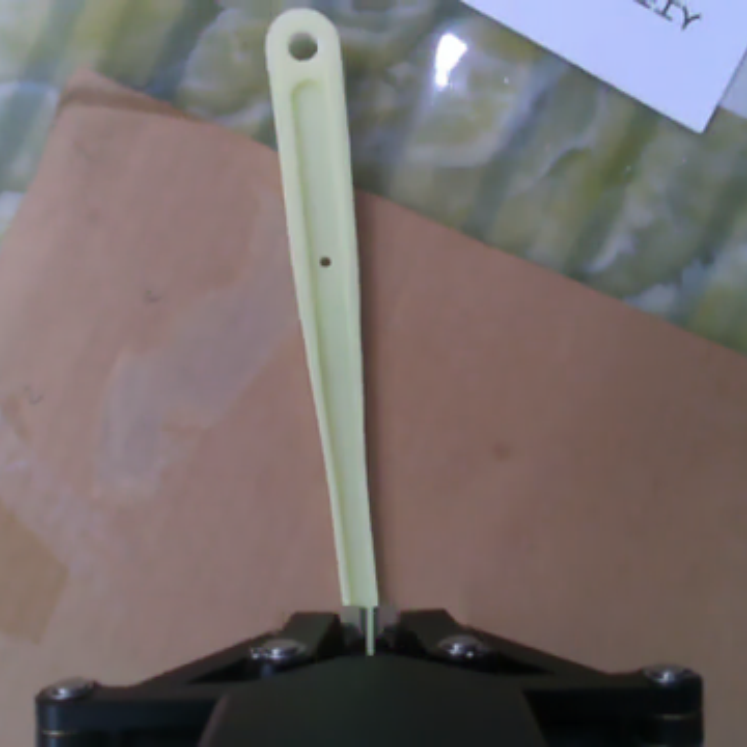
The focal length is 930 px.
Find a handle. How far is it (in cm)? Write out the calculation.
Pixel: (303, 48)
Opposite edges: (299, 312), (359, 305)
Size in the image = √((359 - 299)² + (312 - 305)²) = 60 px
True size ≈ 2.0 cm
Depth = focal length · true size / size in the image = 930 · 2.0 / 60 = 31.0 cm
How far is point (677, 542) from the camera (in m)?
0.33
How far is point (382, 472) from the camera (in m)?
0.32
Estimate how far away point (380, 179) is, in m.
0.33
